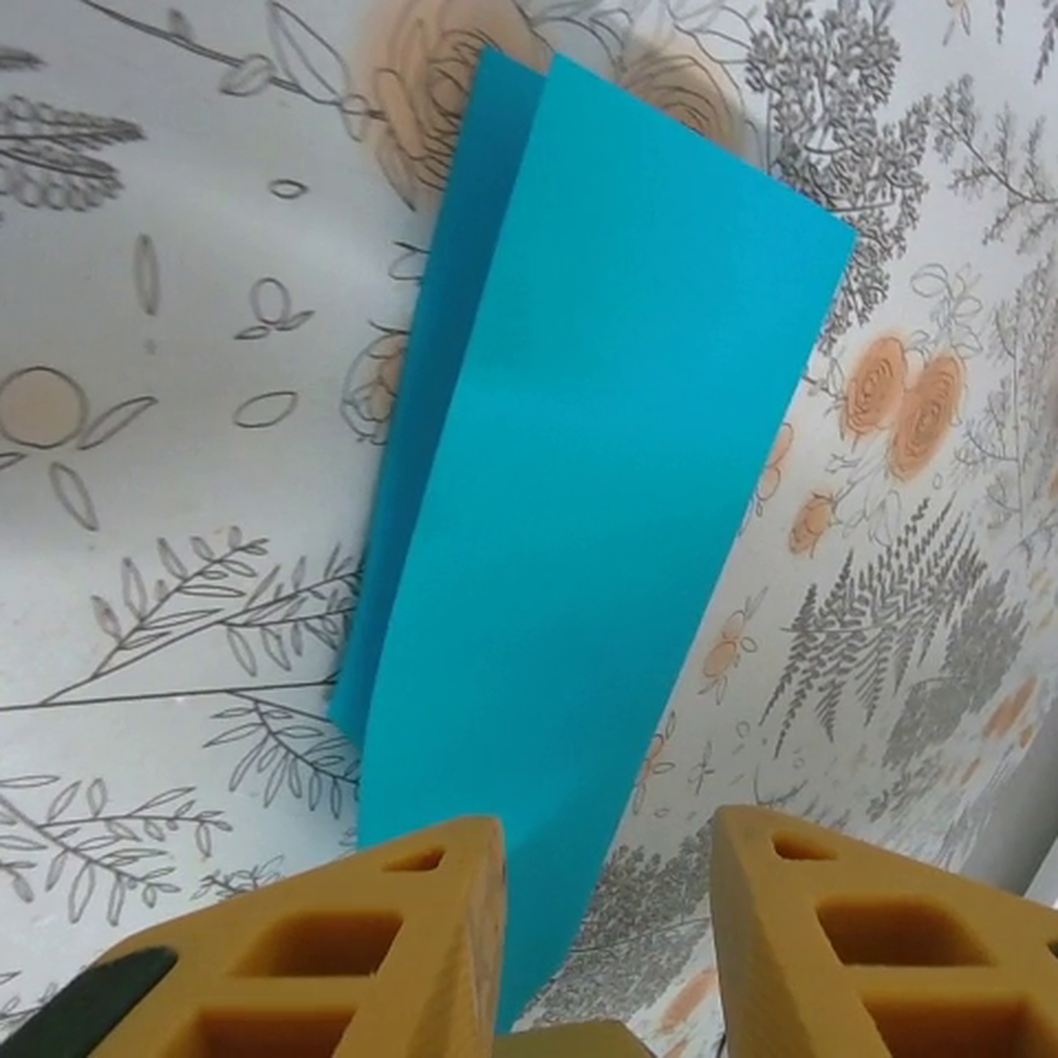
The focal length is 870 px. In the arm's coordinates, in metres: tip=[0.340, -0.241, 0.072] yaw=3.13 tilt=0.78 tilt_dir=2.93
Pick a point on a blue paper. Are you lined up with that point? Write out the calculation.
Blue paper: at (660, 281)
Where the gripper would land if it went straight down: (319, 601)
Offset right in the picture ≈ 0.062 m
Offset up in the picture ≈ 0.038 m
Picture right, in the arm's axes = (cos(yaw), sin(yaw)) = (cos(3.13), sin(3.13)) = (-1.000, 0.012)
Picture up, in the arm's axes = (-sin(yaw), cos(yaw)) = (-0.012, -1.000)
Move = offset right · picture right + offset up · picture up = 0.062 · (-1.000, 0.012) + 0.038 · (-0.012, -1.000) = (-0.062, -0.037) m
New position = tip + move = (0.340, -0.241) + (-0.062, -0.037) = (0.278, -0.278) m
Length of the move = √((-0.062)² + (-0.037)²) = 0.072 m
Lined up (within 0.02 m)? 0.072 ≥ 0.02, so no
